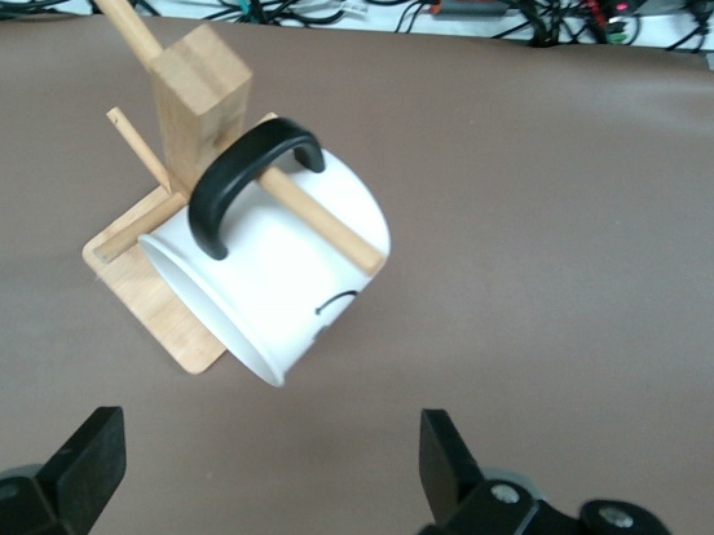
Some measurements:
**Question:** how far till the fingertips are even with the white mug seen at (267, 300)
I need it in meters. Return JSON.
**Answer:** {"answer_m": 0.043}

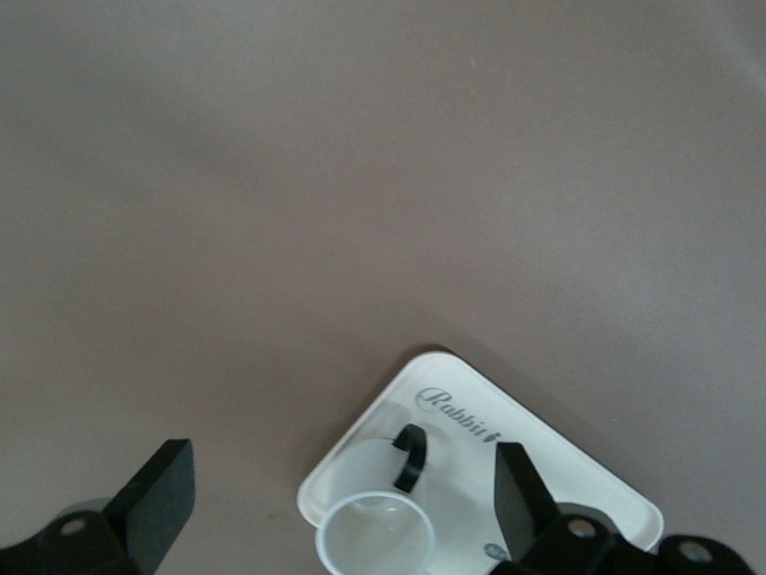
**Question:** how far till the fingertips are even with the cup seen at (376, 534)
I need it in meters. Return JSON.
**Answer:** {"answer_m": 0.273}

